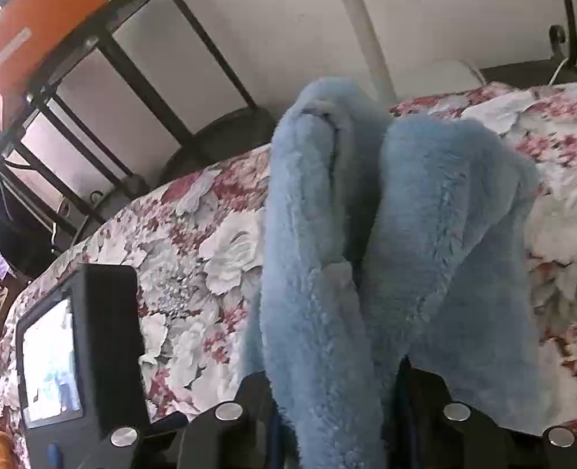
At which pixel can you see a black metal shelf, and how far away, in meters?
(111, 56), 0.458 meters

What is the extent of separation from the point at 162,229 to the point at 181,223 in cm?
3.3

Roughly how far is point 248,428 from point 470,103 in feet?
1.222

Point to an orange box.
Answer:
[32,33]

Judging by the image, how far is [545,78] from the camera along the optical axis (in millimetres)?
490

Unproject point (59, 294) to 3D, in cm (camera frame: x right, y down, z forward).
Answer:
(-10.0, 2.3, 12.7)

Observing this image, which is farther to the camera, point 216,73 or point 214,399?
point 216,73

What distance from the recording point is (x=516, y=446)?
0.057 metres

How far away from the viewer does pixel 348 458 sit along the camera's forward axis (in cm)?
6.6

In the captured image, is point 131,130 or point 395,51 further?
point 131,130

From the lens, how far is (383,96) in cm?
55.8

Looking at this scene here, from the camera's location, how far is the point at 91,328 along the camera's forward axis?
0.122 m

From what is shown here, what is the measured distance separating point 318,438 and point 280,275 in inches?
1.56

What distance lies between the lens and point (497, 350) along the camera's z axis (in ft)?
0.338

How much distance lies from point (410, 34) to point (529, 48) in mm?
265

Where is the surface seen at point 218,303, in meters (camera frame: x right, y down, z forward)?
(-0.073, 0.070, 0.356)

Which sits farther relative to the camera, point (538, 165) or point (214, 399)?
point (214, 399)

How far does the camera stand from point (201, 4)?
2.108 feet

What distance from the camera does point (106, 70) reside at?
75.5 centimetres
